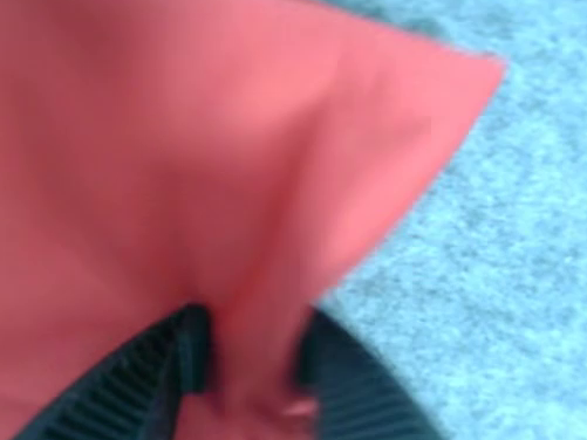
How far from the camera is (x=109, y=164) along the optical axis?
12.6 cm

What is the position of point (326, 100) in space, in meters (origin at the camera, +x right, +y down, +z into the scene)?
(0.008, -0.028, 0.125)

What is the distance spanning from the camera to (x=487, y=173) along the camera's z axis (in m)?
0.135

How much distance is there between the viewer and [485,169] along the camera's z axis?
135 mm

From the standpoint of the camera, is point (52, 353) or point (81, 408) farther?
point (52, 353)

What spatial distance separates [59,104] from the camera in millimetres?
125

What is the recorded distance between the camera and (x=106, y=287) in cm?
12.9

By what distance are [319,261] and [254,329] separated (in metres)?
0.022

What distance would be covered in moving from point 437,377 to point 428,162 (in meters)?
0.055

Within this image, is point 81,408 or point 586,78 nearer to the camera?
point 81,408

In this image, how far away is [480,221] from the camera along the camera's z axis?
0.443 ft

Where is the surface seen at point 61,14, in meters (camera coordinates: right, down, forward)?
(-0.055, -0.049, 0.123)

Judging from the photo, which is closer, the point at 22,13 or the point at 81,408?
the point at 81,408

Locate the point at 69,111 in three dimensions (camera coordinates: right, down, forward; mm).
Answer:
(-54, -26, 125)

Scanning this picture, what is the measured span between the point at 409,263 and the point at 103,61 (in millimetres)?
89

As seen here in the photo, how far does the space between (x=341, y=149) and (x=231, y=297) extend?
1.73 inches

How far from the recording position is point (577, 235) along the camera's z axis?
0.133 meters

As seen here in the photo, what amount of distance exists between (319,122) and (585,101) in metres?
0.064

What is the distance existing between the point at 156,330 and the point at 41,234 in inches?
1.59

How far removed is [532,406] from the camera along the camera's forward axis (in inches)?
5.34

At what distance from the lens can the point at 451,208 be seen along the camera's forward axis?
135 mm
